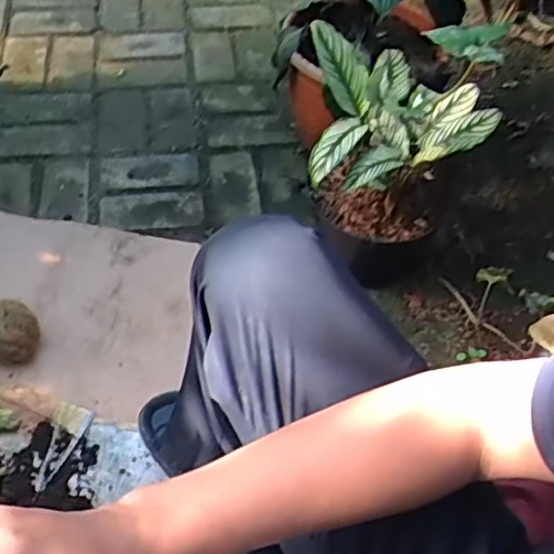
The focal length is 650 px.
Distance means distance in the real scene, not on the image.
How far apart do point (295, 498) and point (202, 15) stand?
1445mm

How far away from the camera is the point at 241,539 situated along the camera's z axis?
36.0 cm

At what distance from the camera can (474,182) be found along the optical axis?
1.254m

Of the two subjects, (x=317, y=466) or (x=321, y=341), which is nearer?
(x=317, y=466)

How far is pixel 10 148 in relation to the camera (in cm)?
122.8

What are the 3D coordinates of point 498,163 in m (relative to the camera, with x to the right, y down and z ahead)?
(0.429, -0.221, 1.293)

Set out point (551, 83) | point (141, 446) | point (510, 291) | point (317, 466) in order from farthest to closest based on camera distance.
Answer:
point (551, 83)
point (510, 291)
point (141, 446)
point (317, 466)

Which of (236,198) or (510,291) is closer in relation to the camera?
(510,291)

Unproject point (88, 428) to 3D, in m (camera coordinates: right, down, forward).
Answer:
(-0.263, 0.212, 0.889)

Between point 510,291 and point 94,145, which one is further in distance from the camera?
point 94,145

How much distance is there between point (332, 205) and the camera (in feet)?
3.265

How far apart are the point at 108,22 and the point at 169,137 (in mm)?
461

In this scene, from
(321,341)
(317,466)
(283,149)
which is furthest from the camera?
(283,149)

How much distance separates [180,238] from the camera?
111.8 cm

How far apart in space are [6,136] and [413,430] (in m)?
1.115

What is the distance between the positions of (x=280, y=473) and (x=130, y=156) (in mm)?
973

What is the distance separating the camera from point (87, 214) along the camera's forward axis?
1136 millimetres

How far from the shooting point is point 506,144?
4.370ft

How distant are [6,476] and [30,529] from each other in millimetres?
584

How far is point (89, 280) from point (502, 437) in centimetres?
80.0

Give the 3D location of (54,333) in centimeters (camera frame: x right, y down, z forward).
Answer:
(-34.6, 8.7, 98.9)

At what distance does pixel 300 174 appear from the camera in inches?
47.69

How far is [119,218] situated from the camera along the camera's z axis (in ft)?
3.687
